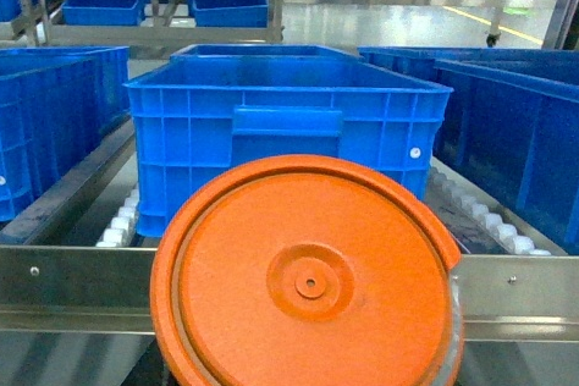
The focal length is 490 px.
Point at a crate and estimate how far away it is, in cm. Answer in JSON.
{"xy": [215, 114], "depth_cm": 47.2}
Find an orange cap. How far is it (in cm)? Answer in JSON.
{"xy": [303, 319], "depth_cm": 6.5}
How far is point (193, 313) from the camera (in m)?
0.065
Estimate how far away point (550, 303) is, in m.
0.502
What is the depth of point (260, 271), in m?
0.067
